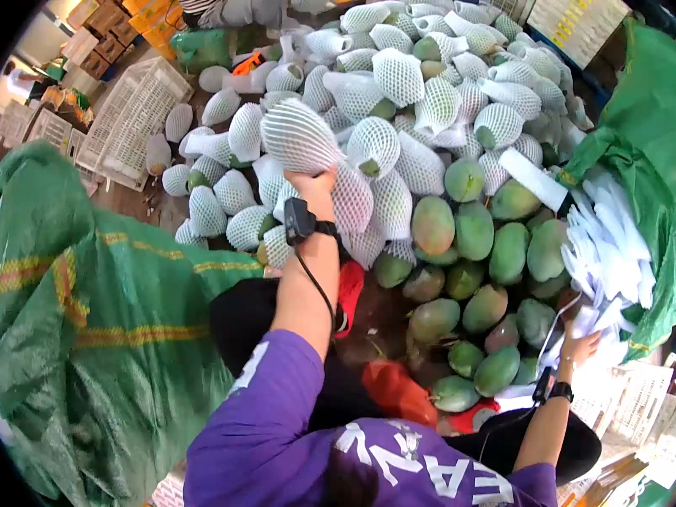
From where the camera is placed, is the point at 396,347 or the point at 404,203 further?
the point at 396,347

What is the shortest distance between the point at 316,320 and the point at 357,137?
41.8 centimetres

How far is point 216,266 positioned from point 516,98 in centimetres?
90.0

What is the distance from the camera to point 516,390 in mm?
527

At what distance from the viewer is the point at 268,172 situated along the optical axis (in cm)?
69.7

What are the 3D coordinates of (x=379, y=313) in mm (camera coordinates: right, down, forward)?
(116, 168, 708)

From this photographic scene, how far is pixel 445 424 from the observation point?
628mm

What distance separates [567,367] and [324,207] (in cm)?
60.1

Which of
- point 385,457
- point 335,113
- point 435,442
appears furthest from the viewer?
point 335,113

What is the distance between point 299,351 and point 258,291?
138mm

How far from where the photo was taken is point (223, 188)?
0.77 m

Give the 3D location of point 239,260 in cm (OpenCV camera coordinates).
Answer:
(-26.1, 1.9, 65.0)

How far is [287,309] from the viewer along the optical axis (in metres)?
0.32

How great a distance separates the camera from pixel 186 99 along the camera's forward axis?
3.061ft

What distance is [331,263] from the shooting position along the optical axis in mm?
385

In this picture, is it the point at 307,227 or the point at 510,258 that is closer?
the point at 307,227

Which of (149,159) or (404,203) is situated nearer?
(404,203)

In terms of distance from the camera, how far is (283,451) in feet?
0.51

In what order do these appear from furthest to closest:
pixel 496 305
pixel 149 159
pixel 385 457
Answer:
pixel 149 159, pixel 496 305, pixel 385 457

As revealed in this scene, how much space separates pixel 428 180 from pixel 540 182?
30.1 centimetres

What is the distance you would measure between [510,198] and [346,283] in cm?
47.5

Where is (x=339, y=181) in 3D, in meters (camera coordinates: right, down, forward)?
(0.002, -0.160, 0.565)

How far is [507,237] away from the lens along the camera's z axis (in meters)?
0.54
